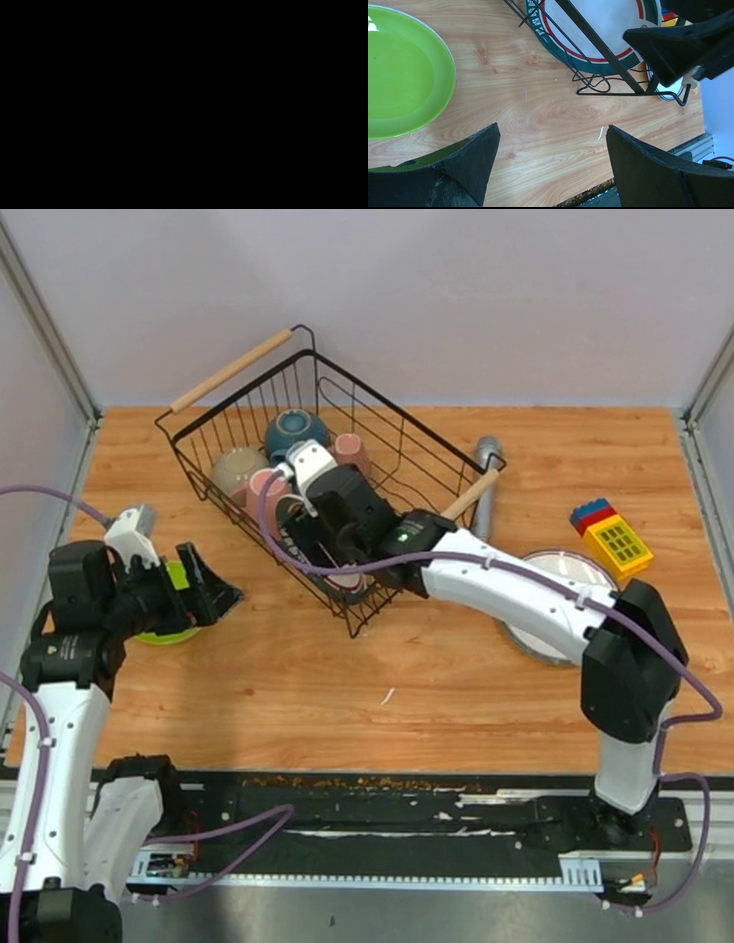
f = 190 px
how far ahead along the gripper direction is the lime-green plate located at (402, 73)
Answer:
About 97 mm.
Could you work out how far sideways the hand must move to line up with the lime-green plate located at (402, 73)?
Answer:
Left: 191 mm.
